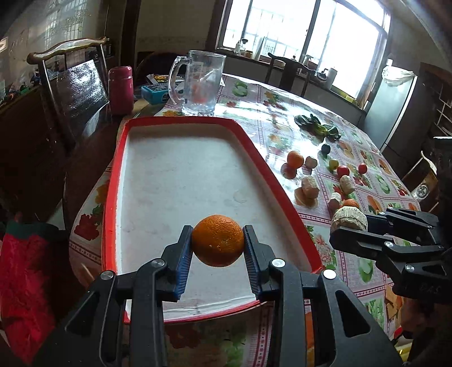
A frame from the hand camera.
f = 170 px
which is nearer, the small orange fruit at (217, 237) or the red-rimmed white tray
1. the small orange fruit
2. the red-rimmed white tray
1
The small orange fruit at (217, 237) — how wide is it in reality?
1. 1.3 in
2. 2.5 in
1
